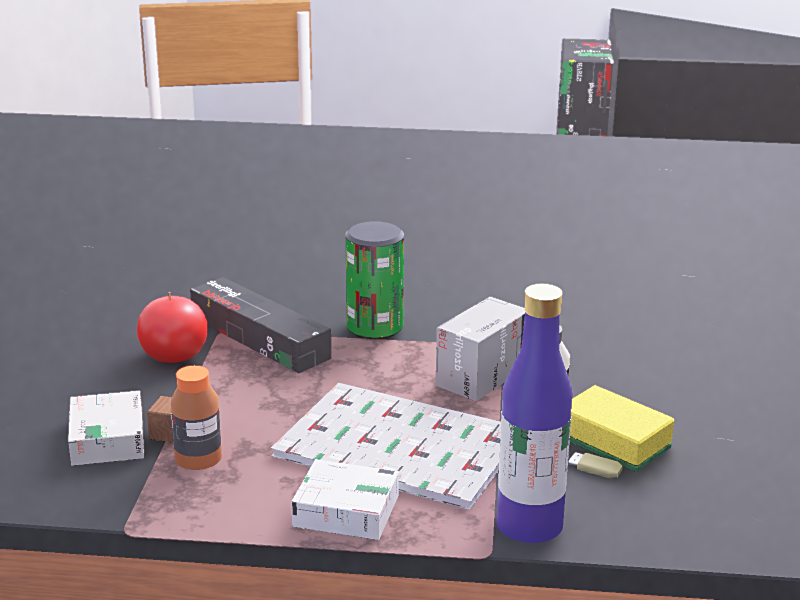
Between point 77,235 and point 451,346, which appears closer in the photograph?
point 451,346

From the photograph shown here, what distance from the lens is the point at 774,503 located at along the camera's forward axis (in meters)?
1.220

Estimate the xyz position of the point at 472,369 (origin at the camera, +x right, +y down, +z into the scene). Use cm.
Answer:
(7.5, 7.2, 136.9)

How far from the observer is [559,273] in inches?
66.00

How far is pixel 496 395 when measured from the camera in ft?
4.575

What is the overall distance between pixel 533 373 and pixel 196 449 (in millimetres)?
350

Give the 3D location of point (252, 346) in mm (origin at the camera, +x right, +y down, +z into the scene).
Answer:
(-166, 52, 1481)

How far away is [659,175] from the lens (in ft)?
6.562

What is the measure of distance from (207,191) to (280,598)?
3.060 feet

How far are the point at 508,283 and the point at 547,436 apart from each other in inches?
21.65

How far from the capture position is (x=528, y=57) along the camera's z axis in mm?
4045

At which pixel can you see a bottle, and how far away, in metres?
(535, 426), 1.111 metres

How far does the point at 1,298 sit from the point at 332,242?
43.2cm

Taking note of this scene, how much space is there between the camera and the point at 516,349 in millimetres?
1418

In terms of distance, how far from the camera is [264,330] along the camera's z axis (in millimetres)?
1454

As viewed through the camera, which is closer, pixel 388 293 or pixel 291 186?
pixel 388 293

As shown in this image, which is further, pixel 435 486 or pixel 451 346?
pixel 451 346

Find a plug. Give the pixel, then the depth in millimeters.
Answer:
[596, 465], 1261 millimeters

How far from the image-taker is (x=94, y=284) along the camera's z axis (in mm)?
1638
